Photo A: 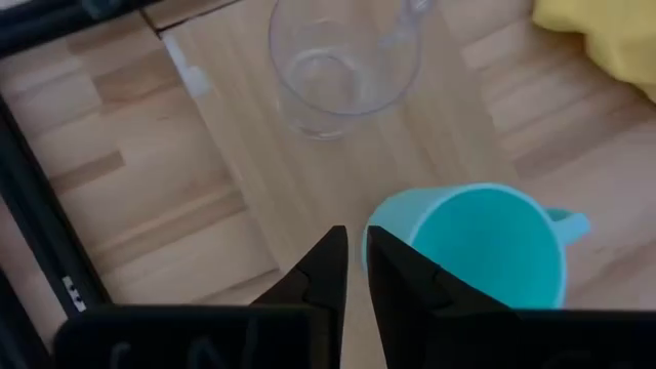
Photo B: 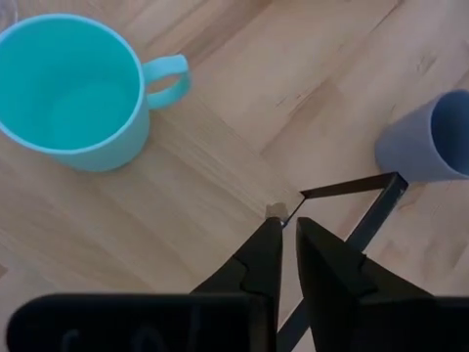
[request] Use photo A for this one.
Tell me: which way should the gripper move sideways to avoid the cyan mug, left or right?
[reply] left
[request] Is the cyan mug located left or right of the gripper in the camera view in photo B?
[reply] left
